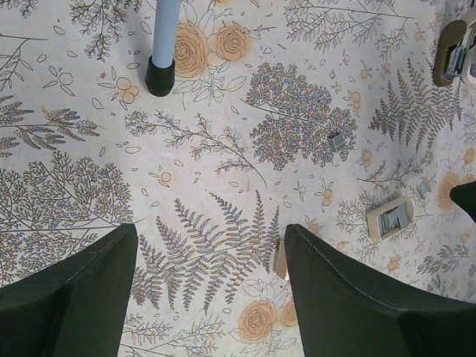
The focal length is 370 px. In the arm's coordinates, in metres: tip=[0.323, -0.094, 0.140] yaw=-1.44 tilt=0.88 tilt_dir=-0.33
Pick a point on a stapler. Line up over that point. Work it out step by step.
Stapler: pixel (472, 57)
Spot straight below the gripper: (128, 188)
Gap right in the picture: about 0.376 m
Gap up in the picture: about 0.126 m
Picture right, in the arm's axes = (cos(yaw), sin(yaw)) = (cos(-1.44), sin(-1.44)) = (0.130, -0.991)
Picture up, in the arm's axes = (-sin(yaw), cos(yaw)) = (0.991, 0.130)
Move = gap right * picture right + gap up * picture up = 0.376 * (0.130, -0.991) + 0.126 * (0.991, 0.130) = (0.174, -0.356) m
Target = tip + move = (0.323, -0.094) + (0.174, -0.356) = (0.497, -0.450) m
Distance to move = sqrt(0.174^2 + (-0.356)^2) = 0.396 m
Lined up before moving (within 0.02 m)? 0.396 >= 0.02, so no
